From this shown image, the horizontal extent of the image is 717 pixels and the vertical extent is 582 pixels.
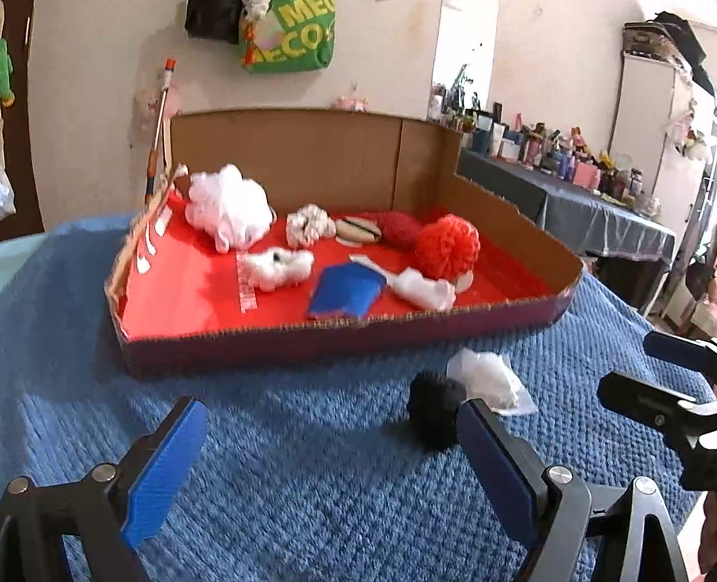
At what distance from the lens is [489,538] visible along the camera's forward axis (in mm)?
125

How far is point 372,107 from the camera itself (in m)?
1.228

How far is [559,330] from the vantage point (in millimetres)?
288

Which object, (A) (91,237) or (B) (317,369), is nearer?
(B) (317,369)

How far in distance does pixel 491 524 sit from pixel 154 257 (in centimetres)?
29.1

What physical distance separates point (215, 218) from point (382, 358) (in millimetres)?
198

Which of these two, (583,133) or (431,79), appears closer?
(431,79)

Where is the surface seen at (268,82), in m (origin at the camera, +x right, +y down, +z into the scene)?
(-0.316, -0.783, 1.070)

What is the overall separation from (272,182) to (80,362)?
0.292 m

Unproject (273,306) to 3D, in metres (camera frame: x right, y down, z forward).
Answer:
(-0.064, 0.012, 0.253)

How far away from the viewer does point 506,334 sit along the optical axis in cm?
26.8

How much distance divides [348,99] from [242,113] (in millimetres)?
988

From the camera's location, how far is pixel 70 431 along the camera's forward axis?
126mm

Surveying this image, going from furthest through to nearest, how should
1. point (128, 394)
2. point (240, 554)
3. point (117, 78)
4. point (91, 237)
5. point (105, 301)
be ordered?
point (117, 78)
point (91, 237)
point (105, 301)
point (128, 394)
point (240, 554)

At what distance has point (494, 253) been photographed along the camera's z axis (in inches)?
14.23

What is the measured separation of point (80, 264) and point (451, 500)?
0.378 metres

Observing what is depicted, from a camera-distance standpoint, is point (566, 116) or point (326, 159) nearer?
point (326, 159)

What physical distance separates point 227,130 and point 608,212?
1215 mm

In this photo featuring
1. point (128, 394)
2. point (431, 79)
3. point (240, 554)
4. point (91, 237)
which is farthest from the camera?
point (431, 79)

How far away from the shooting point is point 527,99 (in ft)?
4.400

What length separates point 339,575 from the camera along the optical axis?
106 millimetres

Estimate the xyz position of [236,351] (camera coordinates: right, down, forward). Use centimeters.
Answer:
(-6.8, 3.3, 18.1)

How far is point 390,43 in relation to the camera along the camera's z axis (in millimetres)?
1093
